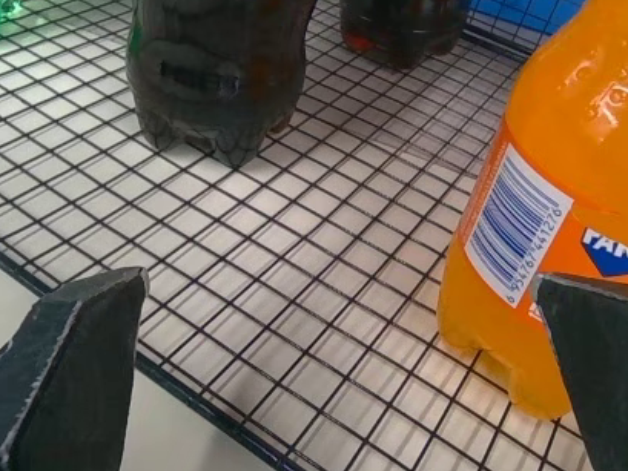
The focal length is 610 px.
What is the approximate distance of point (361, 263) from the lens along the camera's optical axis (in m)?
0.19

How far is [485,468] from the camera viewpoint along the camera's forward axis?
146 millimetres

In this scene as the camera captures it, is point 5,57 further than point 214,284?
Yes

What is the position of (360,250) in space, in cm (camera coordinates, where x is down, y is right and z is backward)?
(0.5, 1.5, -19.3)

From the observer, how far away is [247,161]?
215mm

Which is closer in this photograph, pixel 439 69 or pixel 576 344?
pixel 576 344

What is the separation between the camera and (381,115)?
0.25 meters

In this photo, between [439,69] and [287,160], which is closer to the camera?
[287,160]

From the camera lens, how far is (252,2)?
176 mm

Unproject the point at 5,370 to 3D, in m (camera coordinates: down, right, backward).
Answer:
(0.015, -0.033, -0.064)

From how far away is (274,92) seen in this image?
0.20 meters

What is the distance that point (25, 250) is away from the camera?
16.8 cm

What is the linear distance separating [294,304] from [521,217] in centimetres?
6.9

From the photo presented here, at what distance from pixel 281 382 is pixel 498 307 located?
0.184 feet

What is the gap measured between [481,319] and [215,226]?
0.280 ft

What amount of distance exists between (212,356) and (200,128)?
85 mm

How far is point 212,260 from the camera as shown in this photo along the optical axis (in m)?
0.18

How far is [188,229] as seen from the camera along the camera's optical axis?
18.7 cm

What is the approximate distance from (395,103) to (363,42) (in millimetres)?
41

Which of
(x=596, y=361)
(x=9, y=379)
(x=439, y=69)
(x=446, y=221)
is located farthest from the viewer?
(x=439, y=69)

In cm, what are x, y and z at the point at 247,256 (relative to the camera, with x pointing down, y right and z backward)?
(0.6, -2.0, -18.3)

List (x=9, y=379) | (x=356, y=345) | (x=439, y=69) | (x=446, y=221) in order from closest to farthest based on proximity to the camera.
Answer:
(x=9, y=379) < (x=356, y=345) < (x=446, y=221) < (x=439, y=69)
